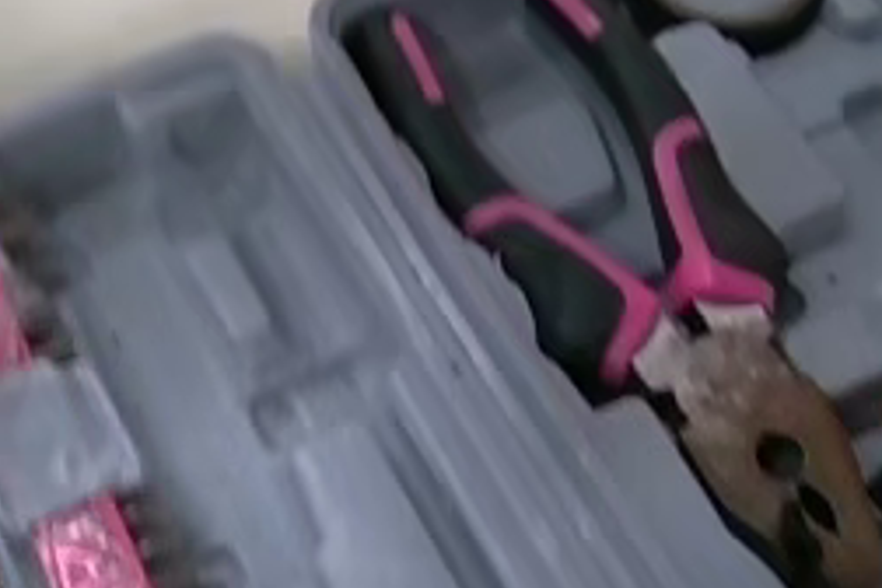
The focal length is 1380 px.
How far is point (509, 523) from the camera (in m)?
0.235
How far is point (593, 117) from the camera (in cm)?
28.2
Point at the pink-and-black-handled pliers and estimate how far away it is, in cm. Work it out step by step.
Location: (684, 341)
Edge pixels: (548, 349), (754, 217)
Apparent size = √((754 - 548)² + (349 - 217)²) = 245 px
Actual size ≈ 4.7 cm
Distance from the camera = focal length × actual size / apparent size = 1380 × 4.7 / 245 = 26.5 cm
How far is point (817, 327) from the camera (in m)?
0.253
